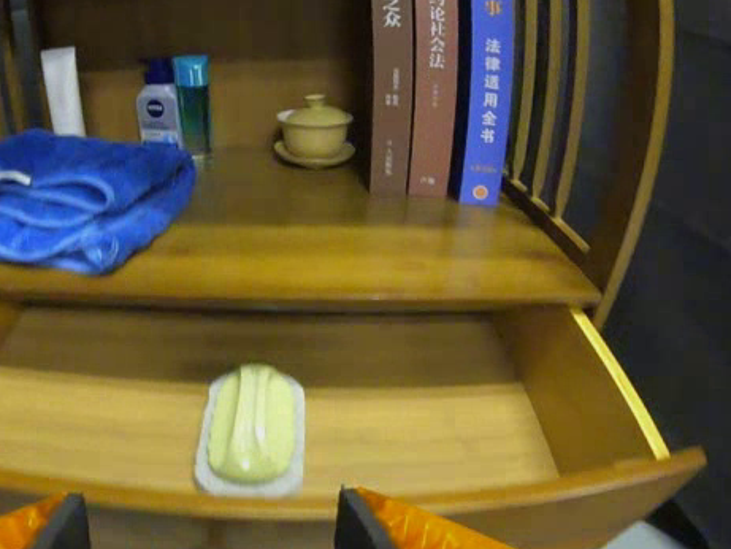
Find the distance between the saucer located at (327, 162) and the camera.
Around 541 mm.

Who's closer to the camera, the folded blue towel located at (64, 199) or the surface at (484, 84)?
The folded blue towel located at (64, 199).

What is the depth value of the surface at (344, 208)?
Around 462 mm.

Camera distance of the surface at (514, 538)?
Around 240 mm.

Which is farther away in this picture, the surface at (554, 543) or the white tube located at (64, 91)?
The white tube located at (64, 91).

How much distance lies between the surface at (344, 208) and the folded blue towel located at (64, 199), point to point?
Around 239 mm.

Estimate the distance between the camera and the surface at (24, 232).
Around 321 mm.

